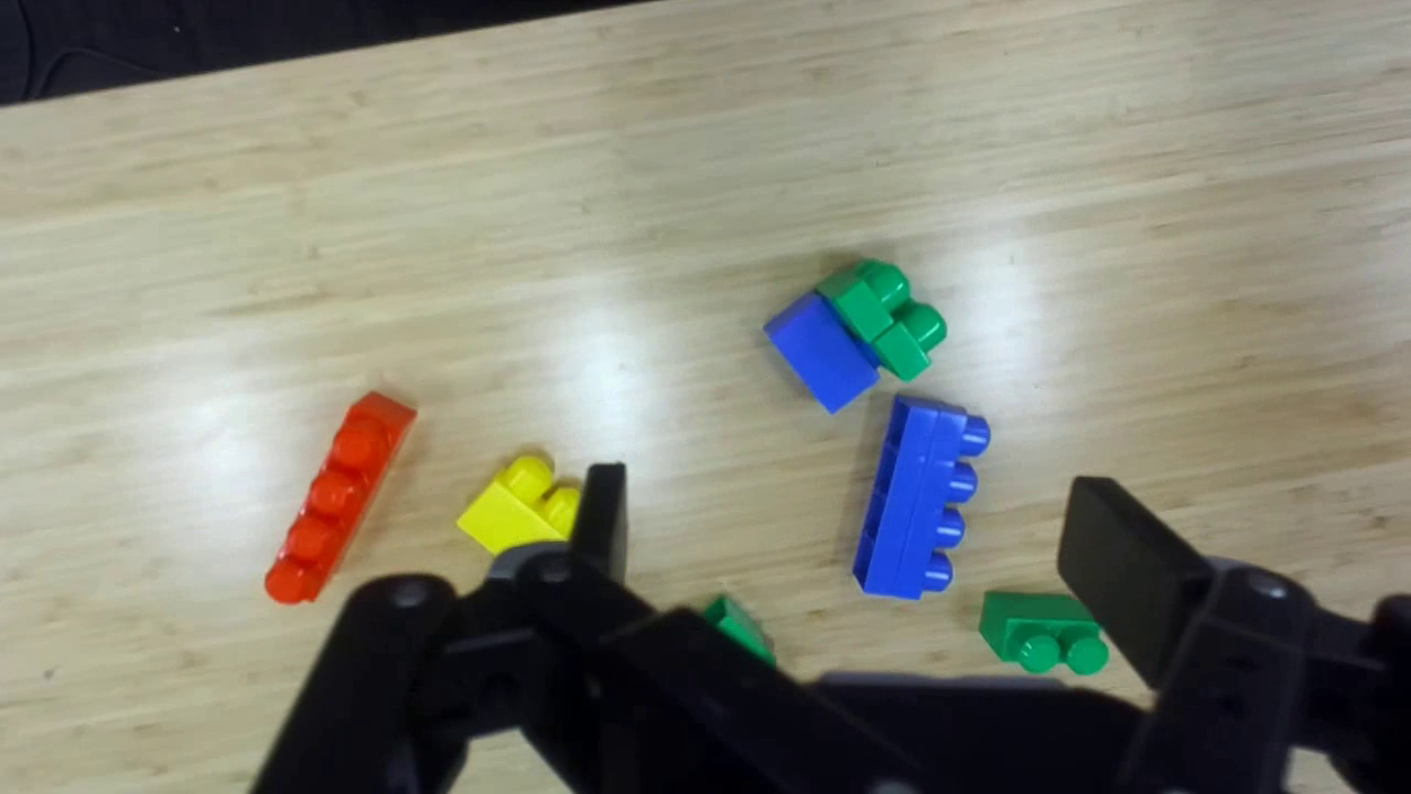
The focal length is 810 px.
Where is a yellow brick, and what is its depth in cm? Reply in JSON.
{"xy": [521, 514], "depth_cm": 49.0}
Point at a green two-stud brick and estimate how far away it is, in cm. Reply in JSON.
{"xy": [889, 321], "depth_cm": 44.8}
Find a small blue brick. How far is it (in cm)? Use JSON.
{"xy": [810, 338], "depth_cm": 48.0}
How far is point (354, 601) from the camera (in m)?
0.106
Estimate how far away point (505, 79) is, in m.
0.463
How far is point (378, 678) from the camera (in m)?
0.091
